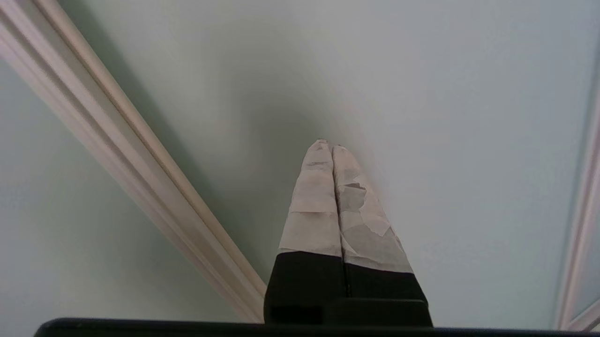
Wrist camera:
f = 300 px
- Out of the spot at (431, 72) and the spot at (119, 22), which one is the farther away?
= spot at (431, 72)
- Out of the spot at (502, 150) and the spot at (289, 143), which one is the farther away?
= spot at (502, 150)
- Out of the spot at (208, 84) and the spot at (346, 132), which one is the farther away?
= spot at (346, 132)
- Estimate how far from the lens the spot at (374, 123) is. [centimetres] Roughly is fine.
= 22
